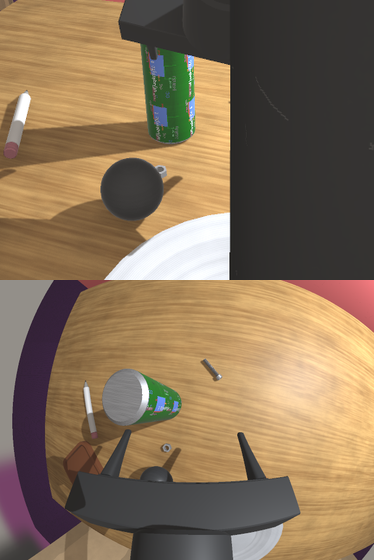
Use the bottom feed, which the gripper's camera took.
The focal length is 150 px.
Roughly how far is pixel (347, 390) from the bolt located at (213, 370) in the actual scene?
294 millimeters
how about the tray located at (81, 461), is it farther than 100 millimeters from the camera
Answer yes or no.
Yes
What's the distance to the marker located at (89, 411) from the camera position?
279 millimeters
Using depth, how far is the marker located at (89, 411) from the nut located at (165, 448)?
182 millimeters
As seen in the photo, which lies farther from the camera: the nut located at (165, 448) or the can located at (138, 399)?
The nut
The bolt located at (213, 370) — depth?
234 millimeters
